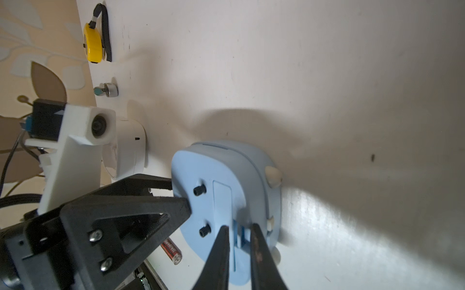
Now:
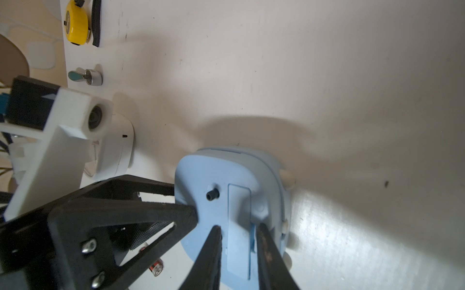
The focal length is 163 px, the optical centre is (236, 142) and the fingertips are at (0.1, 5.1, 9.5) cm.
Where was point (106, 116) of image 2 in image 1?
[110, 123]
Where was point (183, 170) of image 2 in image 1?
[176, 165]
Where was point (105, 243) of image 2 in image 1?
[112, 233]
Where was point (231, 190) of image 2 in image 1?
[216, 186]
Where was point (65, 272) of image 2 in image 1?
[78, 256]
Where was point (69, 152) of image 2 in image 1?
[82, 158]
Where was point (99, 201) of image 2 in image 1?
[104, 197]
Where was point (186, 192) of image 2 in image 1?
[180, 186]
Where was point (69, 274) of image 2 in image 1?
[81, 258]
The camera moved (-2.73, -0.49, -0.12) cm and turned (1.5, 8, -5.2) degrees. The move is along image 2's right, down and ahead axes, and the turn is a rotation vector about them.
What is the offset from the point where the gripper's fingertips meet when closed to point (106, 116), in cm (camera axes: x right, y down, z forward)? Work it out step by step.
Same point in image 1: (110, 123)
Lens distortion: small
Corrected for the turn = (110, 123) rotated by (-1.5, -8, 5.2) degrees = (72, 111)
Parallax in x = 72 - 106 = -34 px
Pixels from centre = 72 - 236 = -164 px
Depth = (focal length × move right - pixels from centre × move ahead) / parallax = (163 × (-2.73) - (-164) × (-0.12)) / (-34) = (-444.99 - 19.68) / (-34) = -464.67 / (-34) = 13.7 cm
Right of the camera ≈ -10.9 cm
Down from the camera ≈ -2.0 cm
From the fingertips = (right, down, depth) - fingertips = (-10.9, -2.0, 13.7) - (0.1, 5.1, 9.5) = (-11.0, -7.1, 4.2) cm
Between the fingers? no
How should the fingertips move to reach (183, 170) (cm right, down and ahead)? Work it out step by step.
Same point in image 1: (176, 165)
Lens distortion: small
Corrected for the turn = (176, 165) rotated by (-1.5, -8, 5.2) degrees = (146, 164)
Parallax in x = 146 - 183 = -37 px
Pixels from centre = 146 - 236 = -90 px
Depth = (focal length × move right - pixels from centre × move ahead) / parallax = (163 × (-2.73) - (-90) × (-0.12)) / (-37) = (-444.99 - 10.8) / (-37) = -455.79 / (-37) = 12.3 cm
Right of the camera = (x - centre x) × depth / focal length = (183 - 236) × 12.3 / 163 = -4.0 cm
Down from the camera = (y - centre y) × depth / focal length = (170 - 142) × 12.3 / 163 = 2.1 cm
From the fingertips = (right, down, depth) - fingertips = (-4.0, 2.1, 12.3) - (0.1, 5.1, 9.5) = (-4.1, -3.0, 2.8) cm
Between the fingers? no
